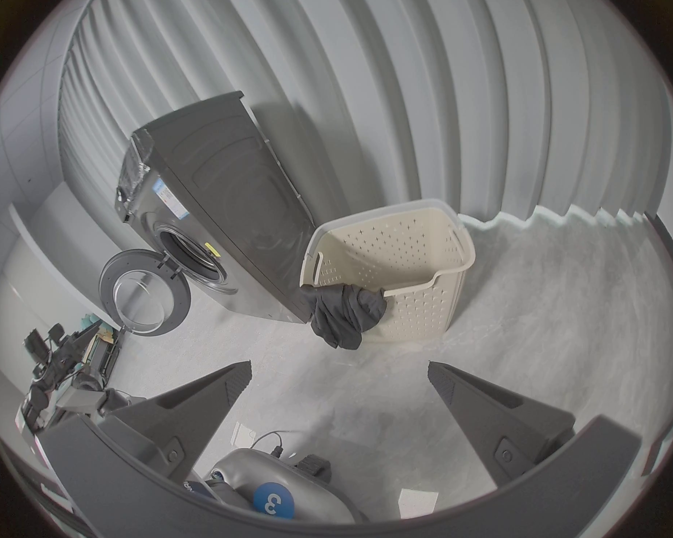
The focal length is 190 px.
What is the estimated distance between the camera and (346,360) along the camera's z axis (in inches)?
24.52

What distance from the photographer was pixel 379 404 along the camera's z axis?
1.604 feet

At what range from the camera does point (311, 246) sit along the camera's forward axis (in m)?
0.524

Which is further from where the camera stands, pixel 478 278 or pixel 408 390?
pixel 478 278

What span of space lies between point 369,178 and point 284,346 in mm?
833

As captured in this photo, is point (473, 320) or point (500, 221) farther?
point (500, 221)

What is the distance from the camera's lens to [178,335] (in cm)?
113.0

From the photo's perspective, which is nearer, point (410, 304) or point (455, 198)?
point (410, 304)

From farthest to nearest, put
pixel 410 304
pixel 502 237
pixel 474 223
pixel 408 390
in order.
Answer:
pixel 474 223, pixel 502 237, pixel 408 390, pixel 410 304

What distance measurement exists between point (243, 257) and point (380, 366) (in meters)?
0.543

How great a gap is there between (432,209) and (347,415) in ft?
2.163

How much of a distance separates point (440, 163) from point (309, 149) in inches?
21.46

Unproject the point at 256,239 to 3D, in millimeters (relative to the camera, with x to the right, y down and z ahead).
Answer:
(-245, -92, 546)

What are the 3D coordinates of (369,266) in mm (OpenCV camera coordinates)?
(120, -9, 676)

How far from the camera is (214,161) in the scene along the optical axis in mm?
406

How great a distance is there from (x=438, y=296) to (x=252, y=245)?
513 mm

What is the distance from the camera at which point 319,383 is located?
0.601m

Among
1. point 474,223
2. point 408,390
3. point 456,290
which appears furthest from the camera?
point 474,223

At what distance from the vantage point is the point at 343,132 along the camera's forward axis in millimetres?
648

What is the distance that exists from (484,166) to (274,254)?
2.813 ft

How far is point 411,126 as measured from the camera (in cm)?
56.5

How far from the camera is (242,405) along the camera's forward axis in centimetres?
63.2

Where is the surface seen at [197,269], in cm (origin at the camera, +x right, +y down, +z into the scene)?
(-61.8, 0.1, 72.4)
